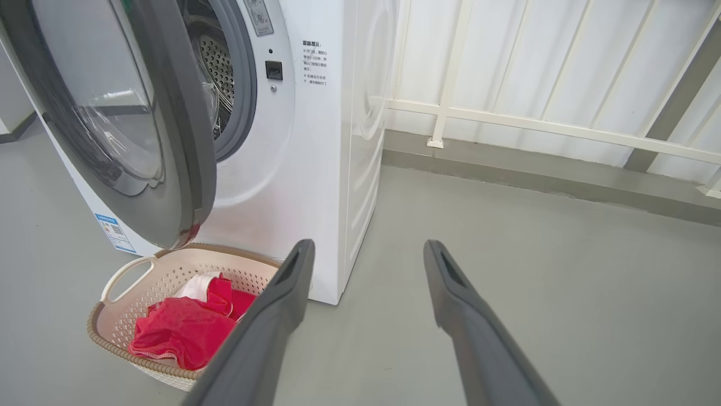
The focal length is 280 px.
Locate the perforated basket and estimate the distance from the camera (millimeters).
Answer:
(168, 277), 532 millimeters

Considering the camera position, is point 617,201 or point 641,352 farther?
point 617,201

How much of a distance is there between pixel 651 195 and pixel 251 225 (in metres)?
1.379

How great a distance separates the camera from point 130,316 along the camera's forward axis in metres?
0.469

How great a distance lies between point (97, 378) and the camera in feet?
1.460

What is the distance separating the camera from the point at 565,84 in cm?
102.1

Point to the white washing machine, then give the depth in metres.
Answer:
[321, 168], 0.395 metres

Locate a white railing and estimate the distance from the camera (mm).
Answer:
(535, 127), 1060 mm

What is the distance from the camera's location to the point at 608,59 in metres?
0.946

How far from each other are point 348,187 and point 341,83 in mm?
173

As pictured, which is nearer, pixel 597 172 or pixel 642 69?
pixel 642 69

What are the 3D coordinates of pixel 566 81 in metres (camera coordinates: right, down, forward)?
(0.787, -0.453, 1.015)

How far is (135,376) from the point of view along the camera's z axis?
45.0 cm

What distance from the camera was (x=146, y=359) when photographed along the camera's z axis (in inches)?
14.67

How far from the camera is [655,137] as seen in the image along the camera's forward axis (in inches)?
40.67

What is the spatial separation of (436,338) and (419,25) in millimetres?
1039

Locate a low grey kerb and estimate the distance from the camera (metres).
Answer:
(535, 186), 1.100 metres

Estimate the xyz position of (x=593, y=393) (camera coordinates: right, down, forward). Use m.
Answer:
(0.423, 0.342, 0.471)

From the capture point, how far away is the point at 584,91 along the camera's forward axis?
1.018m

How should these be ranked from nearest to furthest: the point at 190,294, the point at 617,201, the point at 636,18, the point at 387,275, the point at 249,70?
the point at 249,70
the point at 190,294
the point at 387,275
the point at 636,18
the point at 617,201

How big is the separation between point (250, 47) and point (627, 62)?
1213mm
